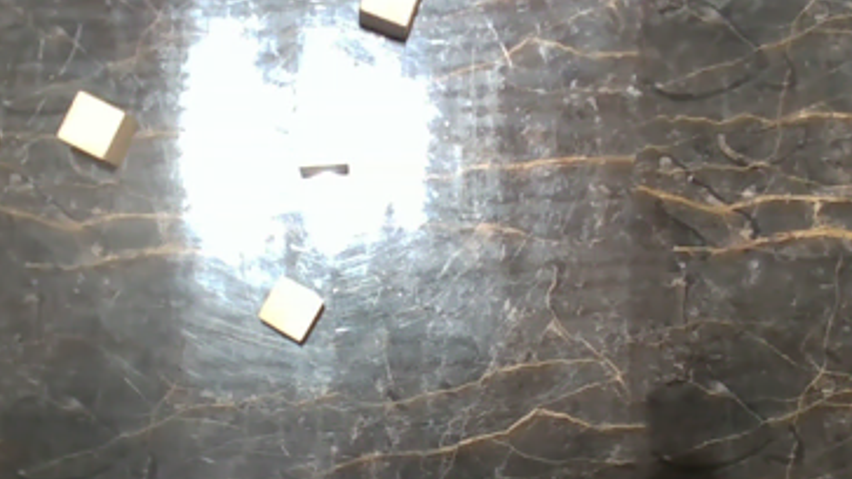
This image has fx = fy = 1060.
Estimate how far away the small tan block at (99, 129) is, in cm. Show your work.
Physical span ≈ 2.6 cm
Edges: (68, 113), (131, 145)
Span in the image = √((131 - 68)² + (145 - 113)²) = 71 px
Distance from the camera = focal length · physical span / span in the image = 1060 · 2.6 / 71 = 38.8 cm
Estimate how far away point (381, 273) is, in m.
0.423
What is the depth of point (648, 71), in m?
0.420
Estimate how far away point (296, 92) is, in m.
0.421
